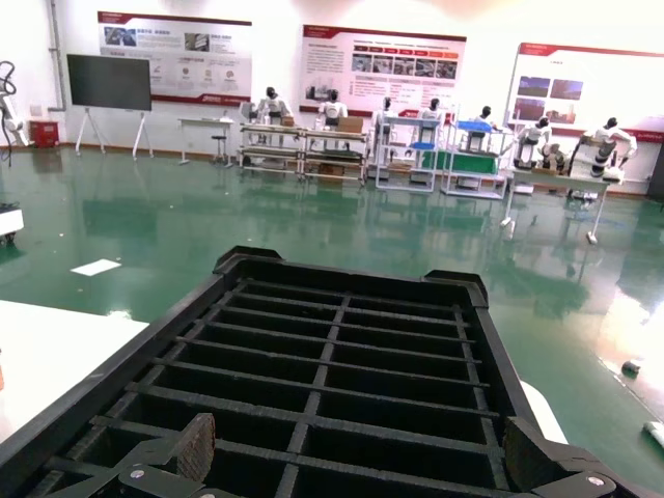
<question>Please report the distance between the lens and the spot at (x=158, y=225).</question>
<answer>Around 3.59 meters.</answer>
<question>Can you measure the spot at (x=195, y=399) to the spot at (x=288, y=24)?</question>
<answer>I get 6.75 meters.</answer>
<question>In terms of depth, which comes first from the camera: the spot at (x=614, y=138) or the spot at (x=119, y=106)?</question>
<answer>The spot at (x=614, y=138).</answer>
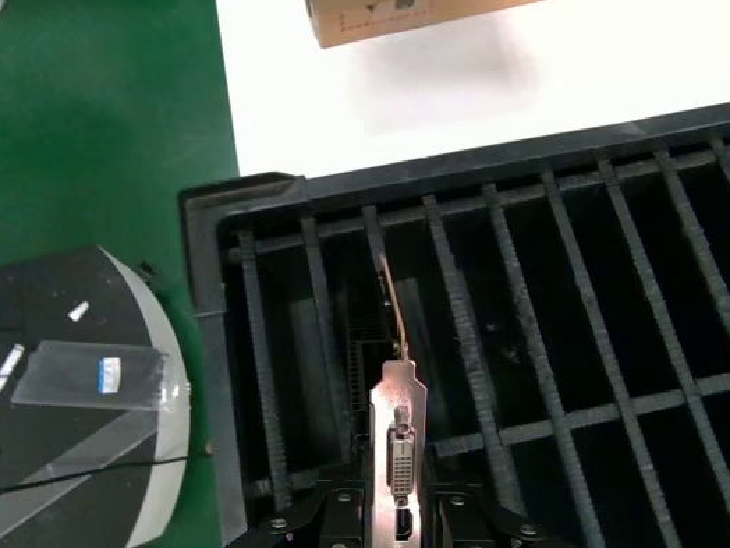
<question>Please report the distance between the lens and the spot at (x=39, y=466).</question>
<answer>Around 0.85 meters.</answer>
<question>Can you measure the spot at (x=569, y=186) to the spot at (x=120, y=216)?</question>
<answer>I get 1.15 meters.</answer>
<question>In terms of depth, which comes first from the camera: the spot at (x=484, y=177) or the spot at (x=18, y=88)?</question>
<answer>The spot at (x=484, y=177).</answer>
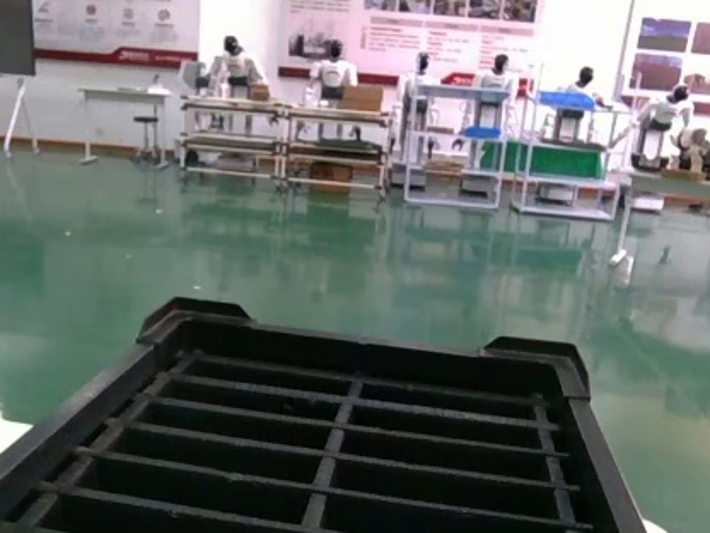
<question>Please report the distance between the lens and the spot at (x=480, y=304).</question>
<answer>Around 3.54 meters.</answer>
<question>Can you measure the spot at (x=555, y=231) to the spot at (x=567, y=332)?</question>
<answer>I get 2.25 meters.</answer>
<question>In terms of depth, which comes first from the camera: the spot at (x=192, y=504) or the spot at (x=567, y=332)?</question>
<answer>The spot at (x=192, y=504).</answer>
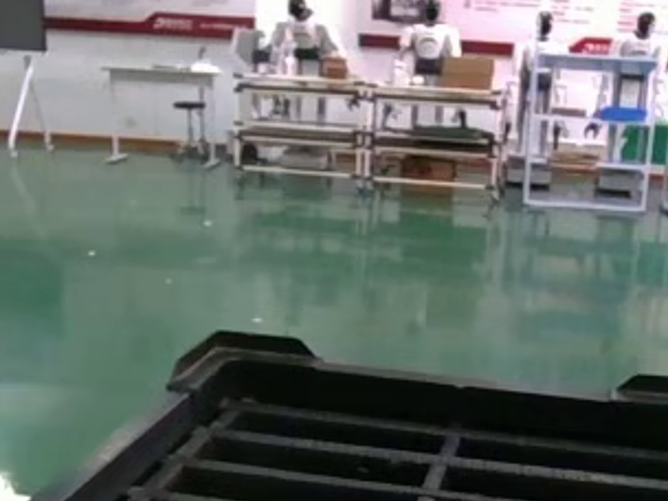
<question>Please report the distance between the lens and the spot at (x=34, y=176).</question>
<answer>Around 6.18 meters.</answer>
<question>Can you measure the spot at (x=34, y=176) to the spot at (x=442, y=339)?</question>
<answer>I get 3.84 meters.</answer>
<question>In terms of depth, which comes first from the camera: the spot at (x=240, y=187) or the spot at (x=442, y=339)?</question>
<answer>The spot at (x=442, y=339).</answer>
